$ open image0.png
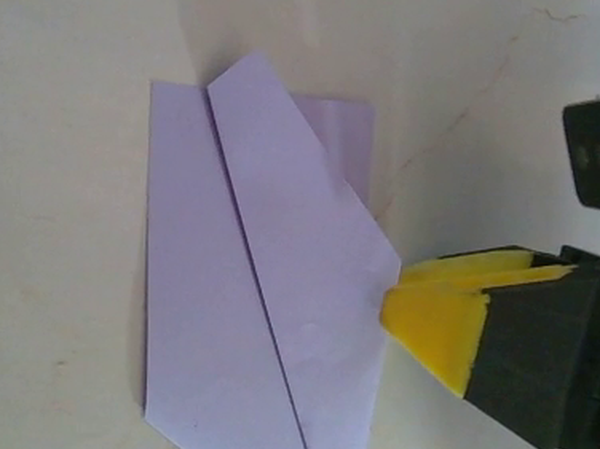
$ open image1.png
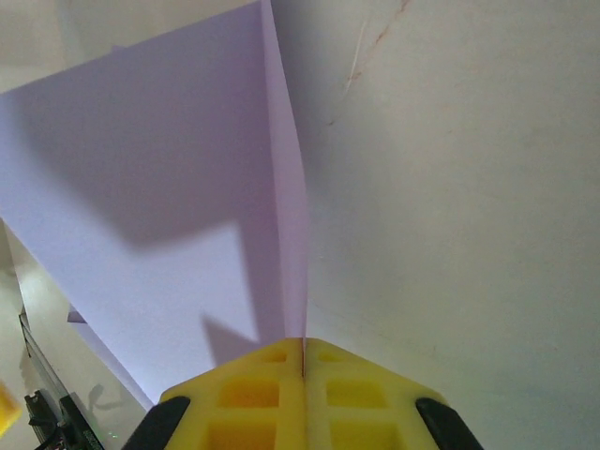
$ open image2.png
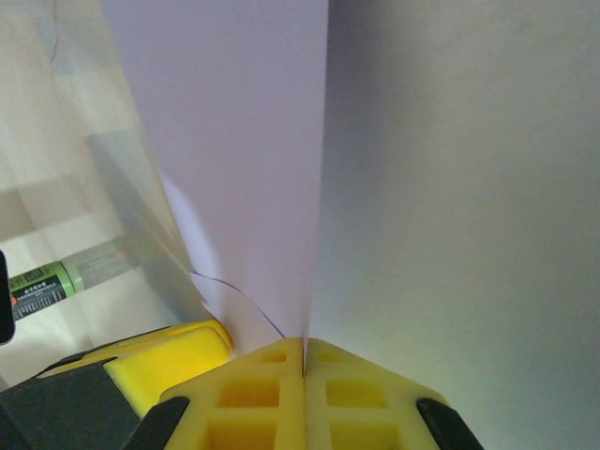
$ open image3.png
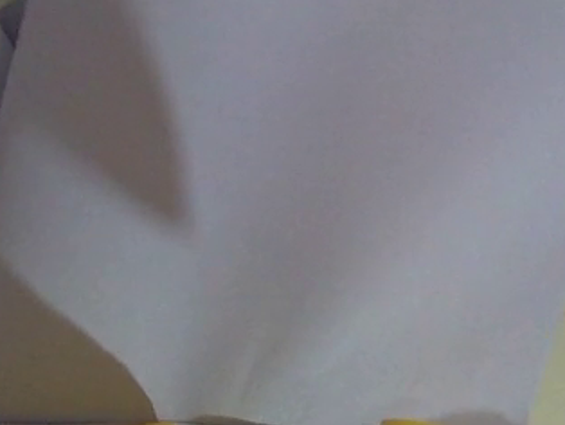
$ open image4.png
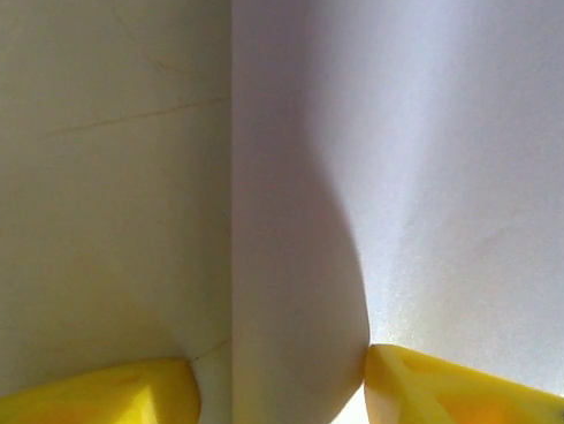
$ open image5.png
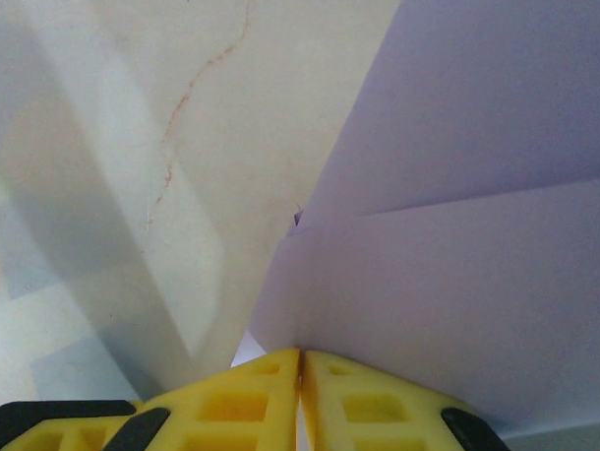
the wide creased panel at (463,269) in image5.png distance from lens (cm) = 6.3
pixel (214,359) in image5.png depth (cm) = 11.5
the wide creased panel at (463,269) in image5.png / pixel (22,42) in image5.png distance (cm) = 16.0
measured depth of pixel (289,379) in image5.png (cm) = 7.4
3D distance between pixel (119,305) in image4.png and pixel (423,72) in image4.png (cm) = 6.4
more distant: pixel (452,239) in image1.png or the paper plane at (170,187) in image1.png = paper plane at (170,187) in image1.png
